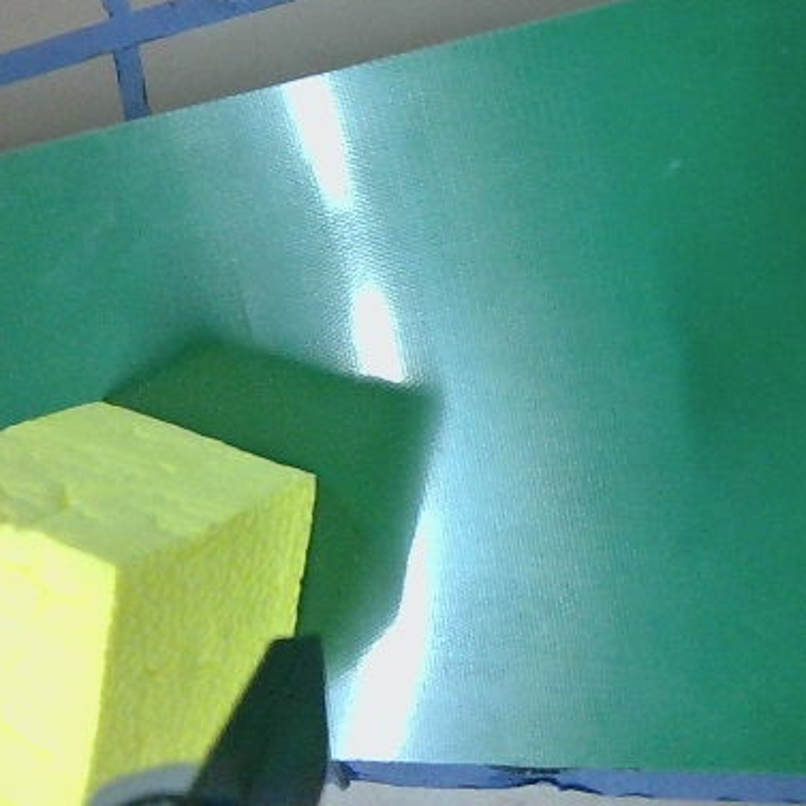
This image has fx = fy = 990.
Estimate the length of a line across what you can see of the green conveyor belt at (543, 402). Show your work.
Real span ~ 14.9 cm
Edges: (543, 24), (543, 764)
Span in the image = 764 - 24 = 740 px
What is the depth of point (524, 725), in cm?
20.5
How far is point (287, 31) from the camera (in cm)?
28.2
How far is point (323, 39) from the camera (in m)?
0.28
